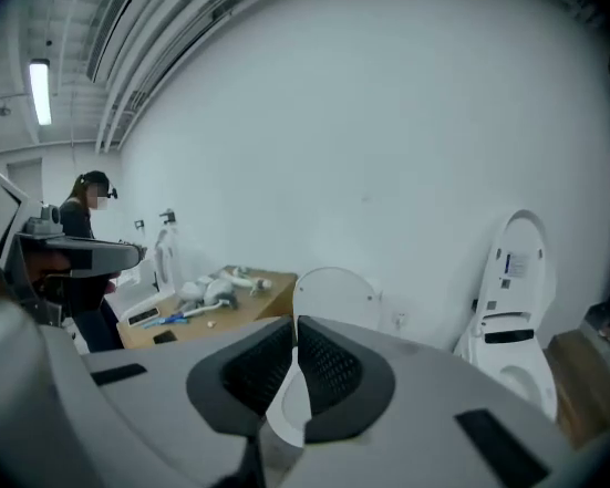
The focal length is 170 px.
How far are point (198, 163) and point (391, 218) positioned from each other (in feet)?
4.623

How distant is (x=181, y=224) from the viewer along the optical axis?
4.630ft

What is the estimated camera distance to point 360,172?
716mm

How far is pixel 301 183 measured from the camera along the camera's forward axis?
838mm

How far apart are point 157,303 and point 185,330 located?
0.372 meters

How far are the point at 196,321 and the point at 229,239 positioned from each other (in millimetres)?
662

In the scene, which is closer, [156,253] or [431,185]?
[431,185]

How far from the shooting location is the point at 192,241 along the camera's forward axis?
138.8cm

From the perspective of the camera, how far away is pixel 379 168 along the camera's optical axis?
0.681 metres

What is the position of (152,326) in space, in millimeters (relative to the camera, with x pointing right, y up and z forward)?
(-698, -394, 555)

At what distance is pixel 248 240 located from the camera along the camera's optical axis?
42.68 inches

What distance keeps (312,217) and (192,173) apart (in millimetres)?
1134

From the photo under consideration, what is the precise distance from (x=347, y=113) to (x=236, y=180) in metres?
0.765

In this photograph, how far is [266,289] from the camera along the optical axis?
34.02 inches

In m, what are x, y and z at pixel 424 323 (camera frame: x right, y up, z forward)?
(0.660, -0.440, 0.771)

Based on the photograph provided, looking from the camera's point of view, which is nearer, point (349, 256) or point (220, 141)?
point (349, 256)

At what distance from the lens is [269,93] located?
75.3 cm

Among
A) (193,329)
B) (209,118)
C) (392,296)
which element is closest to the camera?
(193,329)

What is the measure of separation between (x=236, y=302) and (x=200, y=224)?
0.885 metres

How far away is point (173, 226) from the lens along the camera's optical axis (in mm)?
1494

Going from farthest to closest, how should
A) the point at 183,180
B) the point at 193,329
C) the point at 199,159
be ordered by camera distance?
1. the point at 183,180
2. the point at 199,159
3. the point at 193,329

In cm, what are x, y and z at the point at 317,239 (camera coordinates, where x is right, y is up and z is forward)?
(6.5, 2.4, 88.9)

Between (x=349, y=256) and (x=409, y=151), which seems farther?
(x=349, y=256)
